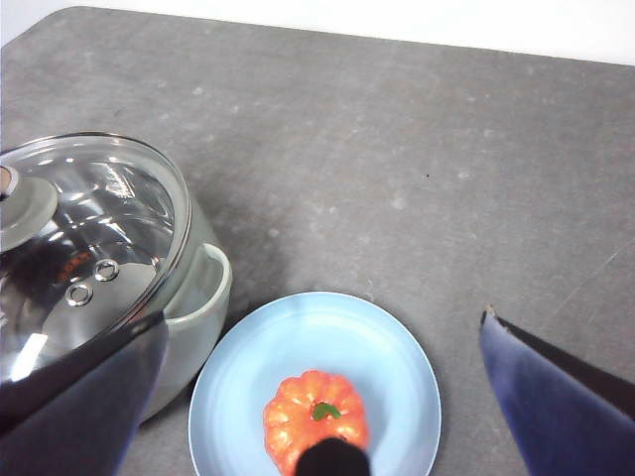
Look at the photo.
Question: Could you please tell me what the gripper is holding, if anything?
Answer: The gripper doesn't appear to be holding anything, as its jaws are open.

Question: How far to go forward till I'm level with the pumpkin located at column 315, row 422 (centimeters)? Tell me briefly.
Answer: 13 centimetres in the pointing direction.

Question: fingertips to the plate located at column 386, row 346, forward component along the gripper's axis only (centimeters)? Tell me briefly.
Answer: About 22 centimetres, forward only.

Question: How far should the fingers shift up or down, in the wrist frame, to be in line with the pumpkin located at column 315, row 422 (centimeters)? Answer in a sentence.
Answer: Move 16 centimetres down.

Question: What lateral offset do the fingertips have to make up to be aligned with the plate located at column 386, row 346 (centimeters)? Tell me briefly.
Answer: Around 5 centimetres to the right.

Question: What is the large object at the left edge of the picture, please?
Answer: It is a cooking pot with a clear glass lid.

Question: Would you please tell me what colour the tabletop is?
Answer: The tabletop is grey.

